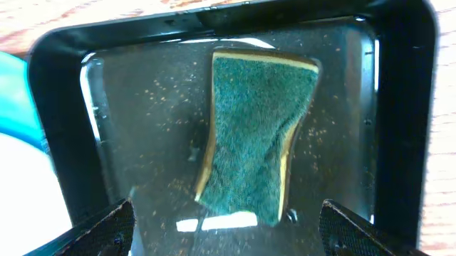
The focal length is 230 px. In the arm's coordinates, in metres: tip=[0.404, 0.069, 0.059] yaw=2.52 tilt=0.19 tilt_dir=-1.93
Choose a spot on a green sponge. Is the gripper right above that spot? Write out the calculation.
Green sponge: at (257, 135)
Spot straight below the gripper: (229, 172)
Offset right in the picture: about 0.015 m
Offset up in the picture: about 0.023 m
Picture right, in the arm's axes = (cos(yaw), sin(yaw)) = (cos(2.52), sin(2.52)) = (-0.813, 0.582)
Picture up, in the arm's axes = (-sin(yaw), cos(yaw)) = (-0.582, -0.813)
Move = offset right * picture right + offset up * picture up = 0.015 * (-0.813, 0.582) + 0.023 * (-0.582, -0.813) = (-0.026, -0.010) m
Target = tip + move = (0.404, 0.069) + (-0.026, -0.010) = (0.378, 0.059) m
Length of the move = sqrt((-0.026)^2 + (-0.010)^2) = 0.028 m
Lined up (within 0.02 m)? 0.028 >= 0.02, so no
